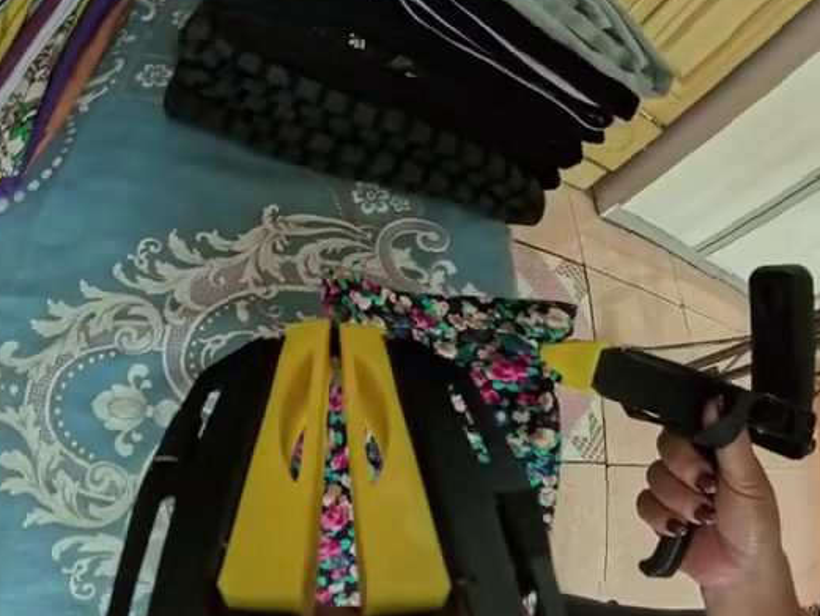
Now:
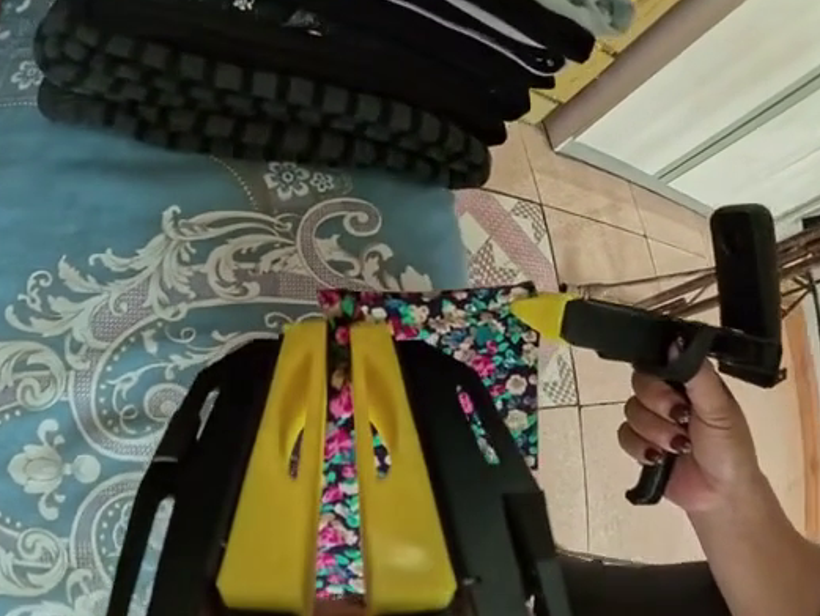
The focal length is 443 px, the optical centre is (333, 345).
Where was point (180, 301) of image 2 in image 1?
[271, 283]
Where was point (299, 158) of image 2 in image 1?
[383, 180]
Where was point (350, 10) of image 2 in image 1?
[441, 59]
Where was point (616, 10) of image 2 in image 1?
[658, 76]
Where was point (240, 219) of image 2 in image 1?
[328, 224]
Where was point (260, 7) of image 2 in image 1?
[369, 48]
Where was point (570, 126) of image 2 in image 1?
[617, 194]
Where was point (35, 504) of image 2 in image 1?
[112, 440]
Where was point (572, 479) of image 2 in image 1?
[593, 536]
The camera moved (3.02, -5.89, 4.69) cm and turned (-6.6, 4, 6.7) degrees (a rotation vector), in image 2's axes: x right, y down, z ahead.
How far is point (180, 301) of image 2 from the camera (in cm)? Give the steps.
Same point in image 1: (271, 283)
Lens distortion: small
Corrected for the turn = (271, 283) rotated by (6.6, -4, -6.7) degrees = (227, 239)
Shift in y = 239 - 301 = -62 px
Pixels from centre = 239 - 345 = -106 px
Depth = (focal length × move down - pixels from centre × move ahead) / shift = (443 × (-5.89) - (-106) × 4.69) / (-62) = (-2609.27 - (-497.14)) / (-62) = -2112.13 / (-62) = 34.1 cm
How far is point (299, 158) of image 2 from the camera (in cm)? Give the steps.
Same point in image 1: (383, 180)
Lens distortion: too large to triangulate
Estimated depth ≈ 39.4 cm
